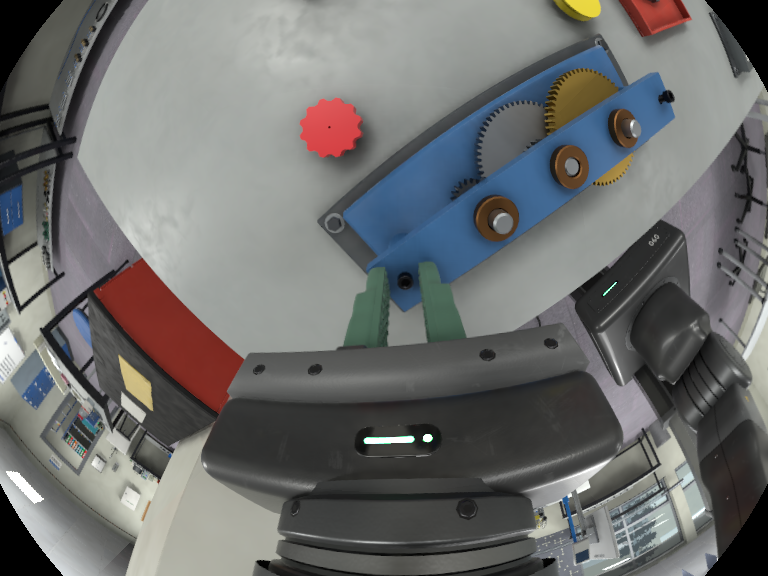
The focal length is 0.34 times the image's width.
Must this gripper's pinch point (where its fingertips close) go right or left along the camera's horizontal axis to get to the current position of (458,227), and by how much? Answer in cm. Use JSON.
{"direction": "right", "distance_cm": 3.1}

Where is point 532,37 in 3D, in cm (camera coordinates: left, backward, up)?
(-12.9, -12.2, 21.8)

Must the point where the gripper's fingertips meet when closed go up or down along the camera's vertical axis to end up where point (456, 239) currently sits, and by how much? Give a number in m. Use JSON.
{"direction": "up", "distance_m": 0.023}

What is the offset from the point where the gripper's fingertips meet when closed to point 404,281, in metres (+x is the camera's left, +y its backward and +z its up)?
(0.000, 0.003, -0.002)

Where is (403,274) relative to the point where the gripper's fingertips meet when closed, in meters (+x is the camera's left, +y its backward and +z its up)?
(0.001, 0.006, 0.002)

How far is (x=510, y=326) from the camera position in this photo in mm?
275

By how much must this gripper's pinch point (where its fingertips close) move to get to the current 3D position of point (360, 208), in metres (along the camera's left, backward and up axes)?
(0.031, -0.033, 0.056)

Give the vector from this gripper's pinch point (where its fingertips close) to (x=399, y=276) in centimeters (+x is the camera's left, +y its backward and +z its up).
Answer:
(0.3, 0.6, 0.1)

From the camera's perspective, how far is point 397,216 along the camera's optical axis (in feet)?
0.650

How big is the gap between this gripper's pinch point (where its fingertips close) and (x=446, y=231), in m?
0.040

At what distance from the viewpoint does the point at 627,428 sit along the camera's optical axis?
235.1cm

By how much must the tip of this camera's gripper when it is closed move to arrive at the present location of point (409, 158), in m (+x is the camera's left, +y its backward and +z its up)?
(-0.007, -0.016, 0.092)

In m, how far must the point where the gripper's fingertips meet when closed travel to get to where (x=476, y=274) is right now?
0.113

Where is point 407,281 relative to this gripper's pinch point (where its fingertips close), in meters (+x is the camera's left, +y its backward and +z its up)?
(-0.002, 0.003, -0.002)

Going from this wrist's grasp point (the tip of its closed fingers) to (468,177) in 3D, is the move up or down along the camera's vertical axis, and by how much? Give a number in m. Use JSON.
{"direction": "up", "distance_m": 0.078}

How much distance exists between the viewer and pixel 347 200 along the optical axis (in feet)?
0.679

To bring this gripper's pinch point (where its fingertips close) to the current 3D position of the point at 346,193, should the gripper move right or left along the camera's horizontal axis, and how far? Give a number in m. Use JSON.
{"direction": "left", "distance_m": 0.044}
